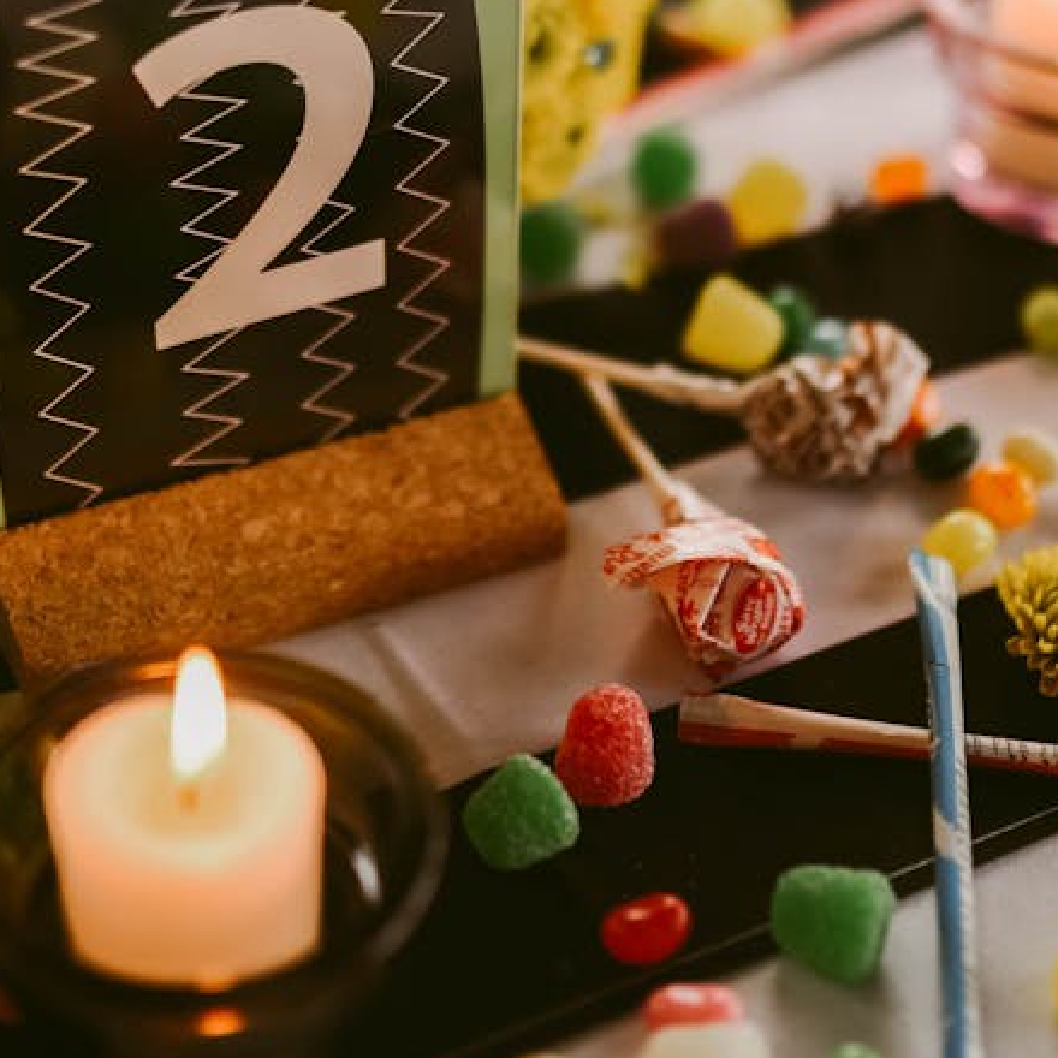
<question>please estimate depth for the lit candle at 188,833</question>
<answer>roughly 460 millimeters</answer>
<question>Tell me the distance between the lit candle at 188,833 and the table number card at 229,147.</question>
<answer>roughly 110 millimeters</answer>
<question>Could you estimate how far the wrapped lollipop at 789,397 is from the camera?</question>
<answer>roughly 580 millimeters</answer>
<question>How far does the spot at 397,643 sit from the wrapped lollipop at 789,397?</question>
<answer>roughly 81 millimeters</answer>
<question>What's the range from the camera to the table number card at 229,147?</question>
<answer>roughly 520 millimeters</answer>
<question>How far away does the spot at 984,484 sit from the point where this was shot?</question>
<answer>roughly 577 millimeters</answer>
